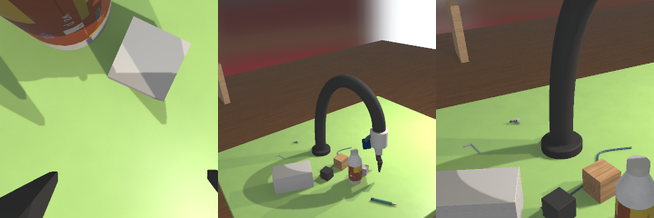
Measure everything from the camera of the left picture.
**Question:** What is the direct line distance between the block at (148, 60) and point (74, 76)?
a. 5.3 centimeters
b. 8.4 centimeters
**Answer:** a

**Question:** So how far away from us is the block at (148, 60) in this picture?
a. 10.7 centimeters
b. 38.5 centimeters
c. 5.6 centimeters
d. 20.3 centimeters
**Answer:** a

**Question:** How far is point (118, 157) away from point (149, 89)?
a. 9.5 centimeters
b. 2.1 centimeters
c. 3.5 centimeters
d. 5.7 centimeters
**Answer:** d

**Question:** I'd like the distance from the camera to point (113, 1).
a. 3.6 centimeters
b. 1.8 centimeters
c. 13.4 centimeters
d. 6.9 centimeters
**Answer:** c

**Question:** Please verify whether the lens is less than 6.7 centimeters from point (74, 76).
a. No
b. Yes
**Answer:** a

